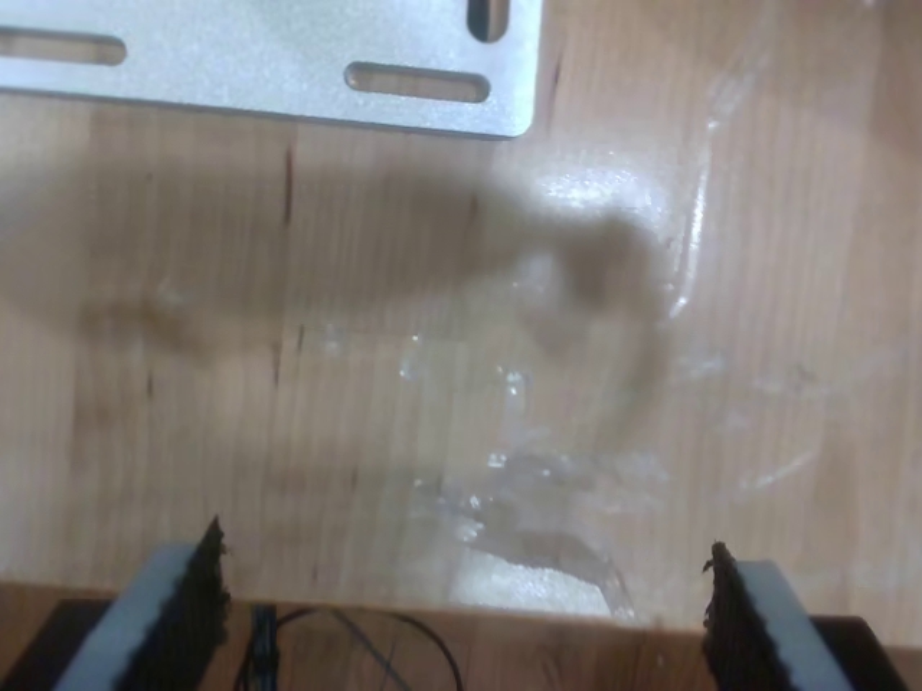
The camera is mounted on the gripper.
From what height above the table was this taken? The camera is at 0.205m.
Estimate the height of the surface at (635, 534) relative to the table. It's 0.000m up.
